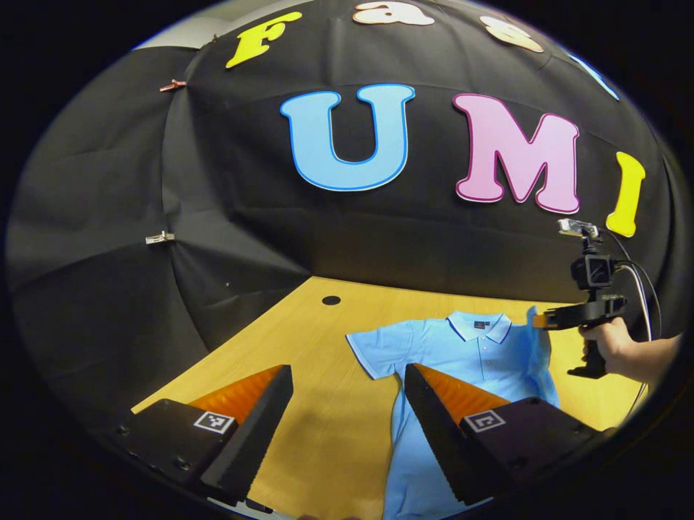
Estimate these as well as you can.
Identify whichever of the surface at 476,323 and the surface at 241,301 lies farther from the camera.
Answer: Probably the surface at 241,301.
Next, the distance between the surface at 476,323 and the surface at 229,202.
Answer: Estimated: 77.3cm.
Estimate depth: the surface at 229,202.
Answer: 62.5cm or so.
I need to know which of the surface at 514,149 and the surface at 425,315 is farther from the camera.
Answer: Farther: the surface at 425,315
